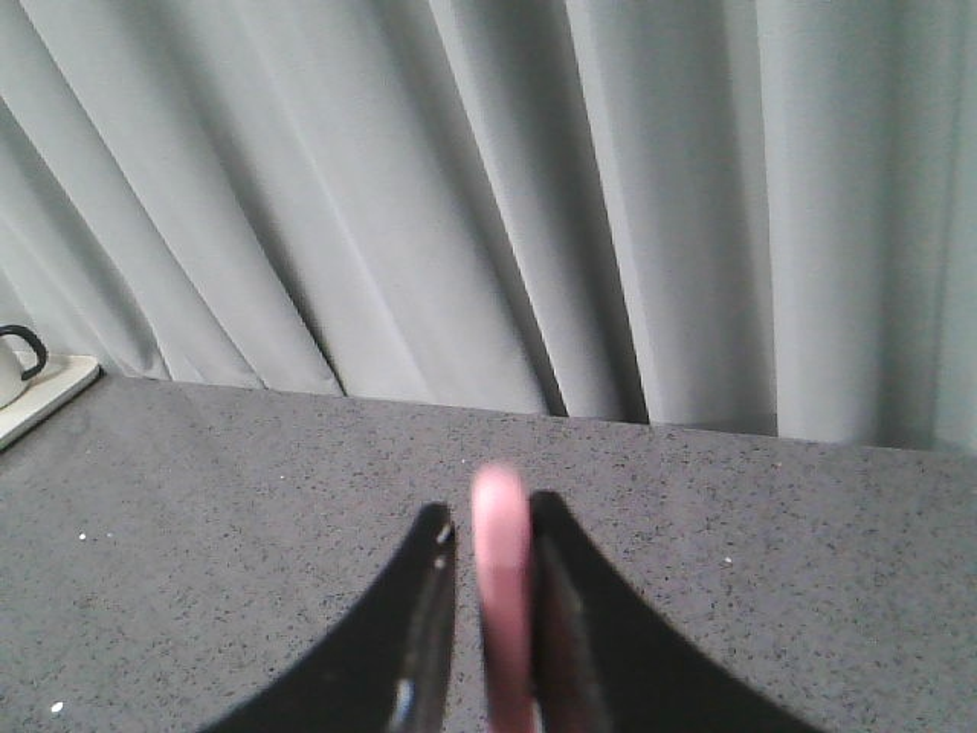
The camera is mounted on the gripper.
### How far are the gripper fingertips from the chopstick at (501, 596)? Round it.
2 cm

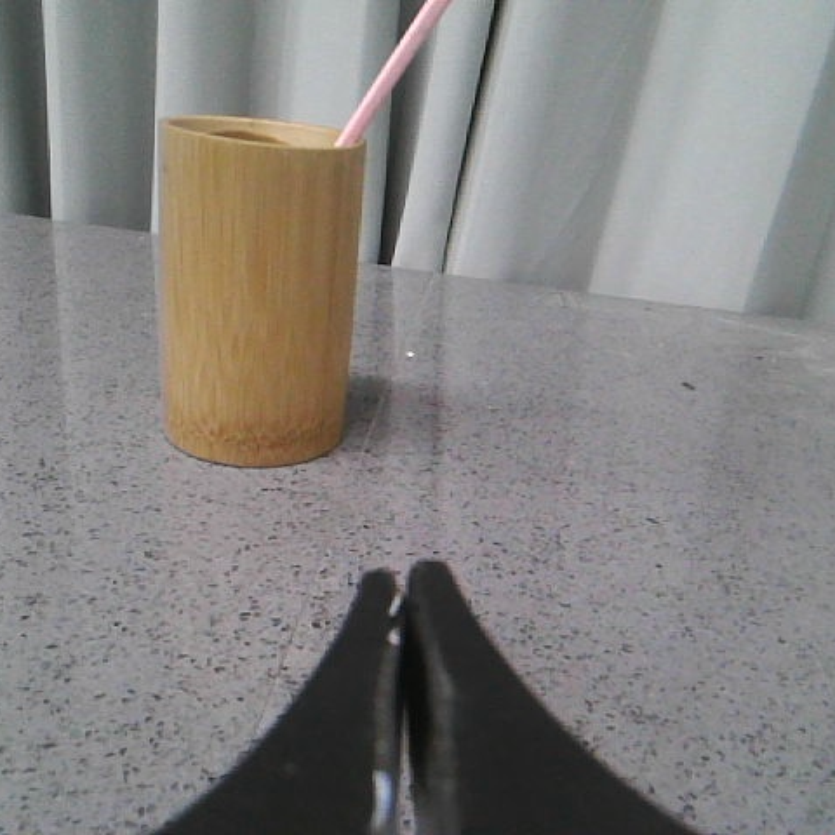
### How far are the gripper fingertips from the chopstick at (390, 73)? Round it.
27 cm

